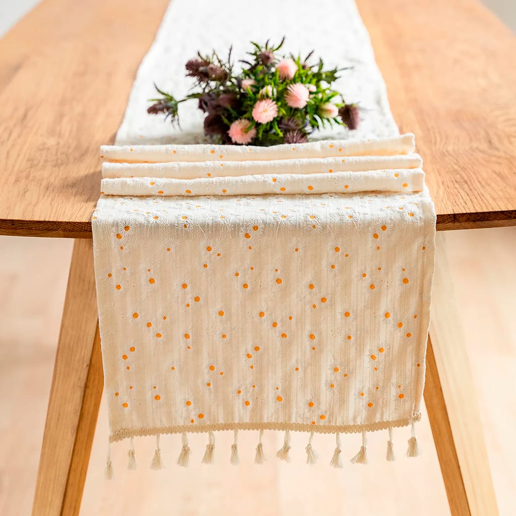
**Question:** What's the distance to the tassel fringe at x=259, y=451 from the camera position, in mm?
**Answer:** Around 1076mm

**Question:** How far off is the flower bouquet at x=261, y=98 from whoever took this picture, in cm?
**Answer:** Around 107.6cm

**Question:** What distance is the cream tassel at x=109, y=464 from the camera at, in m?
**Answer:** Around 1.084m

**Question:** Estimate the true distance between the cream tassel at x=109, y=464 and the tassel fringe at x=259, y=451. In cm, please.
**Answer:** Around 16.2cm

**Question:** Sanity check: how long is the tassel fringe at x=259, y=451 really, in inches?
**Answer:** Around 13.1in

